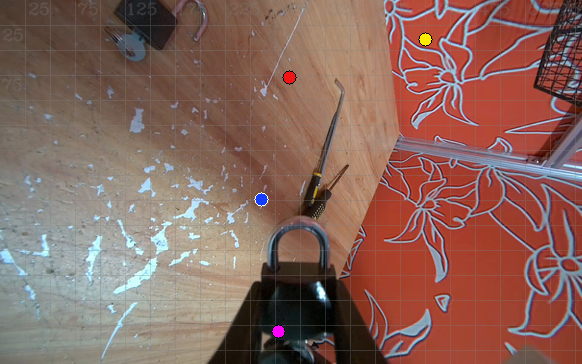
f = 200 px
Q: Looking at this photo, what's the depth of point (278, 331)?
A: roughly 85 millimetres
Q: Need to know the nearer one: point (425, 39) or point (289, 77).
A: point (289, 77)
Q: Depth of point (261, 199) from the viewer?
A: roughly 302 millimetres
